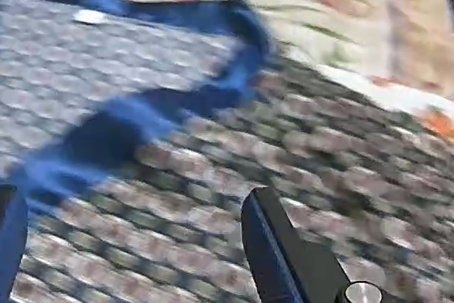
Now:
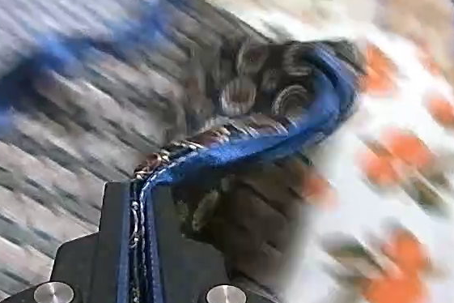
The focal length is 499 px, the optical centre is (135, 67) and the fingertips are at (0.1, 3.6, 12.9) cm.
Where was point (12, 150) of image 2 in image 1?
[110, 219]
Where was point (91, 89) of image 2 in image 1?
[192, 155]
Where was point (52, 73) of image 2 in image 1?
[138, 131]
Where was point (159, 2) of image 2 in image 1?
[234, 53]
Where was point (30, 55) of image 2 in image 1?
[106, 106]
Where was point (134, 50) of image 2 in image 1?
[222, 109]
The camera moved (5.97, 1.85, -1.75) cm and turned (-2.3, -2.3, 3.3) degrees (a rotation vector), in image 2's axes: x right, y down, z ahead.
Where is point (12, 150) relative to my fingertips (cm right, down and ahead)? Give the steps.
Same point in image 1: (110, 219)
Lens distortion: small
Corrected for the turn = (110, 219) rotated by (2.3, 2.3, -3.3) degrees = (138, 198)
Parallax in x = 138 - 12 = 126 px
Pixels from centre = 138 - 135 = 3 px
Depth = (focal length * move right - pixels from centre * move ahead) / parallax = (499 * 5.97 - 3 * (-1.75)) / 126 = (2979.03 - (-5.25)) / 126 = 2984.28 / 126 = 23.7 cm
Right of the camera ~ -6.0 cm
Down from the camera ~ 4.0 cm
Offset = (right, down, depth) - fingertips = (-6.0, 4.0, 23.7) - (0.1, 3.6, 12.9) = (-6.1, 0.4, 10.8) cm
Is that point where the fingertips would close? no
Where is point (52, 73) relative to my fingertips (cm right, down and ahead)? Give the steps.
Same point in image 1: (138, 131)
Lens distortion: small
Corrected for the turn = (138, 131) rotated by (2.3, 2.3, -3.3) degrees = (161, 110)
Parallax in x = 161 - 52 = 109 px
Pixels from centre = 161 - 135 = 26 px
Depth = (focal length * move right - pixels from centre * move ahead) / parallax = (499 * 5.97 - 26 * (-1.75)) / 109 = (2979.03 - (-45.5)) / 109 = 3024.53 / 109 = 27.7 cm
Right of the camera = (x - centre x) * depth / focal length = (52 - 135) * 27.7 / 499 = -4.6 cm
Down from the camera = (y - centre y) * depth / focal length = (73 - 67) * 27.7 / 499 = 0.3 cm
Offset = (right, down, depth) - fingertips = (-4.6, 0.3, 27.7) - (0.1, 3.6, 12.9) = (-4.7, -3.3, 14.8) cm
Is that point where the fingertips would close? no
